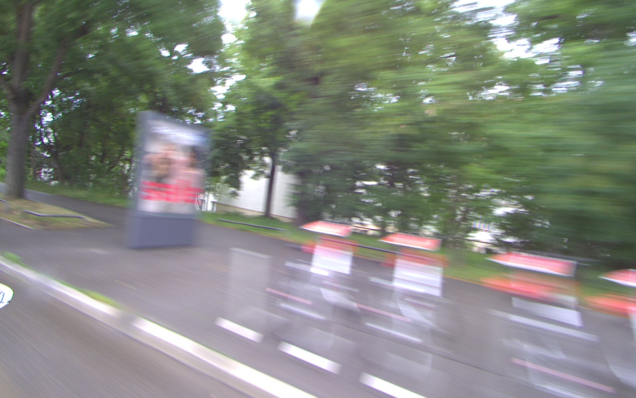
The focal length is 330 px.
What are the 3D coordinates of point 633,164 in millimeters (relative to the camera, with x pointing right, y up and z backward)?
(5185, 686, -5395)

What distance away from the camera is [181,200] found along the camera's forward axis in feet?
22.4

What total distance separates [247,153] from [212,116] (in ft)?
17.7

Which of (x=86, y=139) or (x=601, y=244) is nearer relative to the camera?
(x=601, y=244)

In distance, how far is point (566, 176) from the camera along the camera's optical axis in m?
6.34

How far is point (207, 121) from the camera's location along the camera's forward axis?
14.6m

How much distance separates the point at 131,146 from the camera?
694 inches

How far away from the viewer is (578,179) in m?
6.07

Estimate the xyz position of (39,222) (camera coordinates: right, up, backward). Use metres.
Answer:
(-6.89, -0.33, -8.05)

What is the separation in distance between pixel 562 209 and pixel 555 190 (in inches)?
25.6

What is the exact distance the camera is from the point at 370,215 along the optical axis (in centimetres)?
902

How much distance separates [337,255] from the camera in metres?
3.90

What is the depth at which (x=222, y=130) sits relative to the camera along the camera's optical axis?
737 inches

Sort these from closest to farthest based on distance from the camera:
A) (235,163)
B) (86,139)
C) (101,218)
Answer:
(101,218)
(235,163)
(86,139)

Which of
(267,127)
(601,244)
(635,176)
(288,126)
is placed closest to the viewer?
(635,176)

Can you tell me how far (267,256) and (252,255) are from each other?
1.03 feet

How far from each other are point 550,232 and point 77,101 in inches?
840

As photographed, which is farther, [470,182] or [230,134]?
[230,134]

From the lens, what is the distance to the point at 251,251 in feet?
25.0

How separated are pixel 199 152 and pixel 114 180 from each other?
80.5 ft

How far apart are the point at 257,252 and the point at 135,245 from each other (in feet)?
8.32

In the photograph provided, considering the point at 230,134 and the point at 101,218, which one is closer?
the point at 101,218

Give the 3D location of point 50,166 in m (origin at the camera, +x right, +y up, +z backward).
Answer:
(-20.26, 3.01, -24.62)
